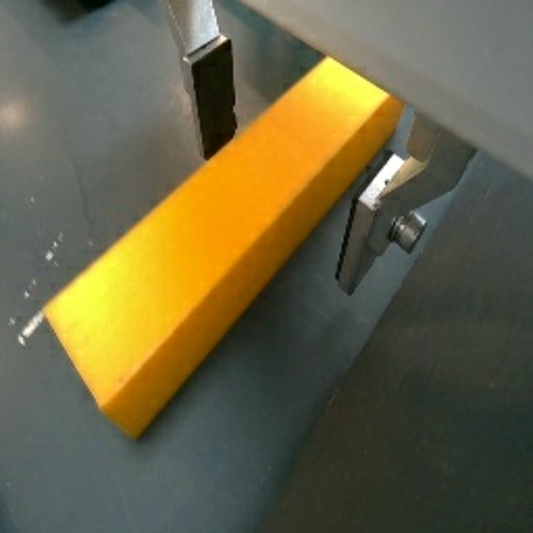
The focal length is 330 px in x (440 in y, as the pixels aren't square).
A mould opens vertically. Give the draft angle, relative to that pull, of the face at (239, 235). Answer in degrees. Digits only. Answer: 90
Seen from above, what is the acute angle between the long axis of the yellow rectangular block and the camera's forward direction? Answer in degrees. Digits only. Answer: 41
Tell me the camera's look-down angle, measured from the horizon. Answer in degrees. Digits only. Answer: 58
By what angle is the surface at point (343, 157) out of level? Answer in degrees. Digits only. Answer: 82
